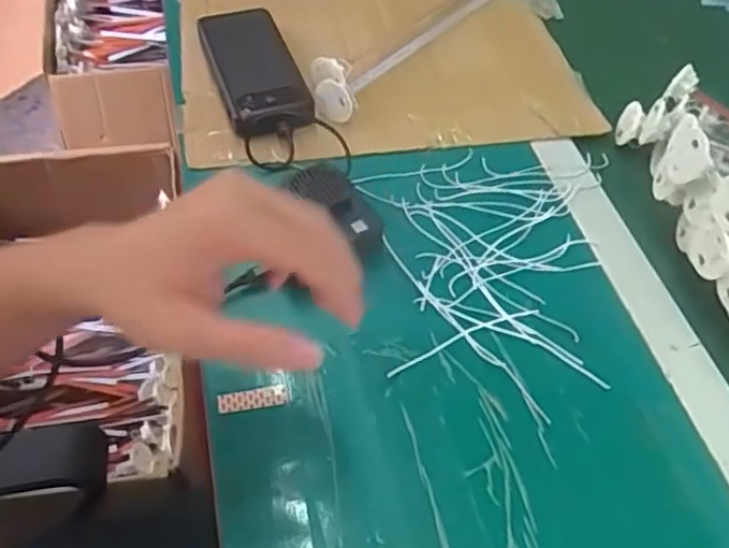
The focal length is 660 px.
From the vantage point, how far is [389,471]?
40.8 centimetres

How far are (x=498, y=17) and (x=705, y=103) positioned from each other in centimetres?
23.3

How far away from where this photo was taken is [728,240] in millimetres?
448

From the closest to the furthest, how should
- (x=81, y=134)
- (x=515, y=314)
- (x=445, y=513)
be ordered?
(x=445, y=513) < (x=515, y=314) < (x=81, y=134)

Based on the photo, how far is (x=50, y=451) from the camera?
55.3 cm

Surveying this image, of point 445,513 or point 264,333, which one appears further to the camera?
point 445,513

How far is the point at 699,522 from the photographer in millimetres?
402

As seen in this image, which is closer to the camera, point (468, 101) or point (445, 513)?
point (445, 513)

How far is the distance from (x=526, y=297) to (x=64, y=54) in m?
1.252

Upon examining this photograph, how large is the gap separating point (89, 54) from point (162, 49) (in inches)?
6.22

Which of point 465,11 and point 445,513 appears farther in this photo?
point 465,11

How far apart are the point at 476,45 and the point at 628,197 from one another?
0.227 meters

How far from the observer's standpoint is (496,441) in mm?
422

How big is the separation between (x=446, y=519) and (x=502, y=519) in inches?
1.28

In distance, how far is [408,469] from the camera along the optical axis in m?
0.408

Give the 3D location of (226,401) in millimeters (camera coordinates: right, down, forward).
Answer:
(-88, 80, 422)

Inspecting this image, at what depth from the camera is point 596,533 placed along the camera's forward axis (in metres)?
0.392

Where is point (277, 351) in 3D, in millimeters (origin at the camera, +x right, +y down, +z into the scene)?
(-37, 33, 281)

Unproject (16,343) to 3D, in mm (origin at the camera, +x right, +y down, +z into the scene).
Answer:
(-182, 36, 340)

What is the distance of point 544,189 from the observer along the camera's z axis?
55.0 centimetres

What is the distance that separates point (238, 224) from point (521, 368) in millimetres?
246

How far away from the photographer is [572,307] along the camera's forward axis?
1.573 feet

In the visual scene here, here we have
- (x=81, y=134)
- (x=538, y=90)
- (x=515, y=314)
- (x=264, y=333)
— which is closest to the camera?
(x=264, y=333)
